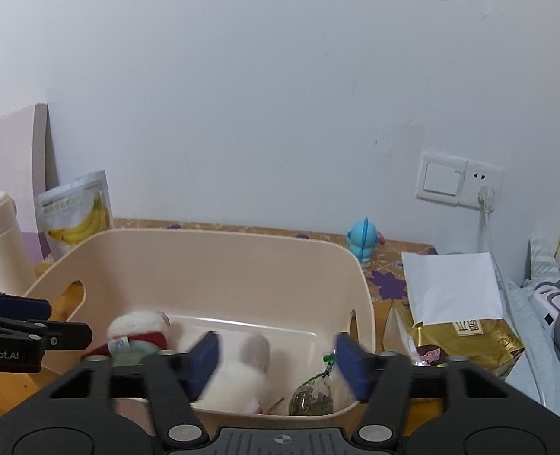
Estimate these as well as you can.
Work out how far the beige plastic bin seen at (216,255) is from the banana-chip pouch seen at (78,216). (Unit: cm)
approx 25.8cm
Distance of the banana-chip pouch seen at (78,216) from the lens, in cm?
42.2cm.
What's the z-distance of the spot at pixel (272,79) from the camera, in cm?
That's 50.5cm.
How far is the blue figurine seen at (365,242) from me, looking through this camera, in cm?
48.9cm, roughly.
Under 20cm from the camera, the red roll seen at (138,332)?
nope
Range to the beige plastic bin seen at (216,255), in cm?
It's 33.9cm away.
